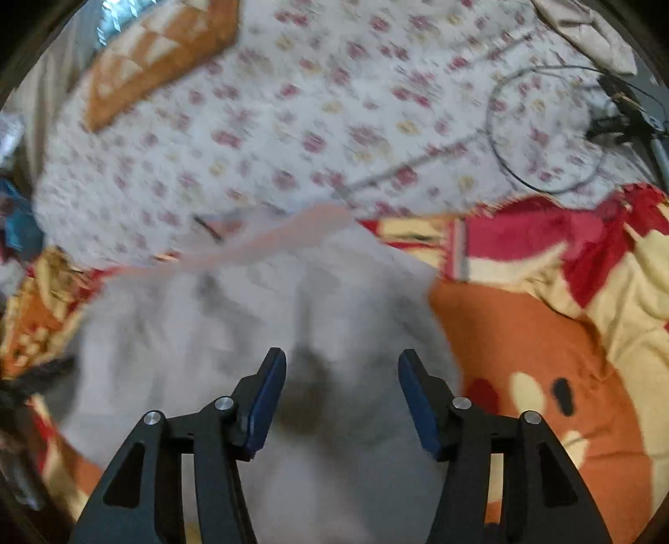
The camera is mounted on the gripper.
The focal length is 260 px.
| closest between the point at (x=250, y=330) and the point at (x=275, y=221) | the point at (x=250, y=330) |
| camera depth of the point at (x=185, y=157) | 309 mm |
| camera range to the point at (x=236, y=401) | 74 mm |
| depth of the point at (x=256, y=163) | 301 mm |
| the point at (x=239, y=337) distance from lens | 171 mm |
| the point at (x=186, y=91) camera depth | 271 mm |
